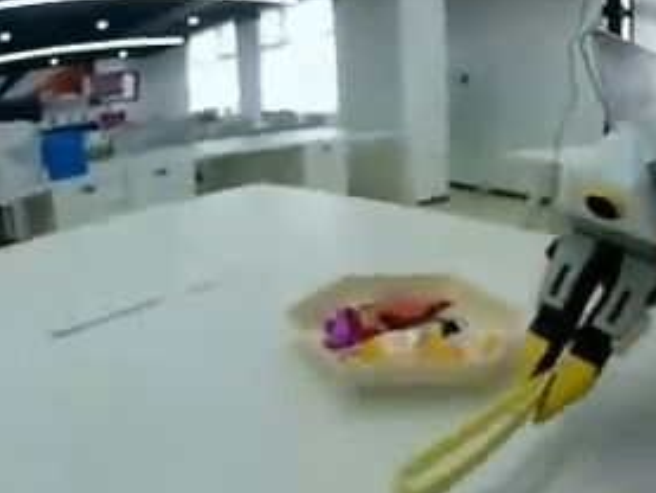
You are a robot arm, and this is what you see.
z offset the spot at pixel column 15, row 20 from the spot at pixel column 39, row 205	2.4 meters
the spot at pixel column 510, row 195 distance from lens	4.9 meters
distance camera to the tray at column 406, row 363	0.4 meters
